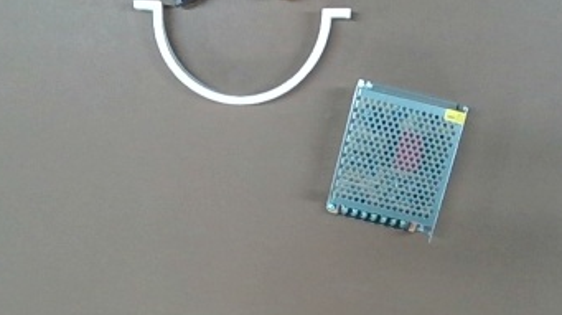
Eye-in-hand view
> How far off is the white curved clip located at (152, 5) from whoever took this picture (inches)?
The depth is 22.8 in.
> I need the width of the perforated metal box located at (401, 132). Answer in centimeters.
Around 10.2 cm across.
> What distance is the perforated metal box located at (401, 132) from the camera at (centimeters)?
Estimated at 58.0 cm.
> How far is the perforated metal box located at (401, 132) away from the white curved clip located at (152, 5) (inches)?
Best guess: 10.0 in.
